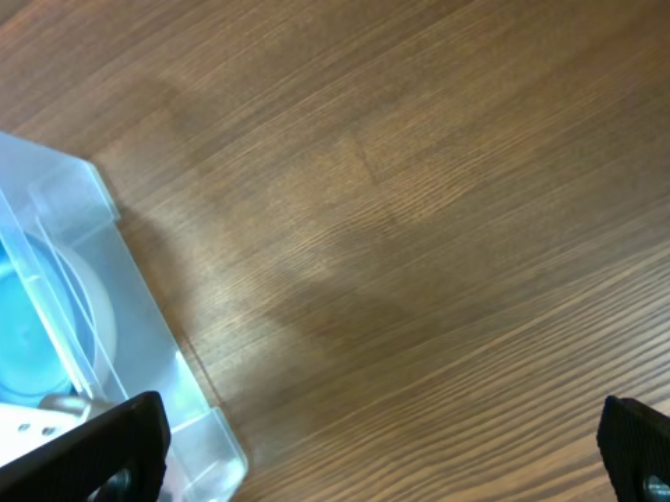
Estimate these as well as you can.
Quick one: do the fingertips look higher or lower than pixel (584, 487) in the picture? Higher
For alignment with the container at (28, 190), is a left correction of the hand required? Yep
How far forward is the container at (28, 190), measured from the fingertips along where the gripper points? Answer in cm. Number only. 25
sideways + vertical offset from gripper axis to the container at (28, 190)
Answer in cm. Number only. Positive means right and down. (-27, 3)
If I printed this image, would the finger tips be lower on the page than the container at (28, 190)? Yep
